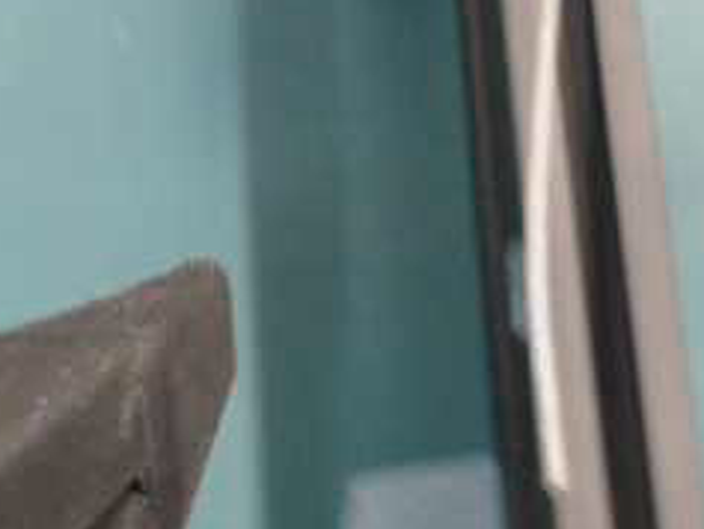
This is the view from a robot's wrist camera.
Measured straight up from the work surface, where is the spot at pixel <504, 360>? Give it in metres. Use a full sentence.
The spot at pixel <504, 360> is 0.027 metres above the work surface.

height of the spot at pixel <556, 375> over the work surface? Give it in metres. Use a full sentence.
Measured up from the work surface, the spot at pixel <556, 375> is at 0.036 metres.

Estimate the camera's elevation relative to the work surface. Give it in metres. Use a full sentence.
The camera is 0.235 metres above the work surface.

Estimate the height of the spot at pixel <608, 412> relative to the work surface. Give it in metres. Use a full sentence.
Measured up from the work surface, the spot at pixel <608, 412> is at 0.033 metres.

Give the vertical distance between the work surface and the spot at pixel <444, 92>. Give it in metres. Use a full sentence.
Measured up from the work surface, the spot at pixel <444, 92> is at 0.000 metres.

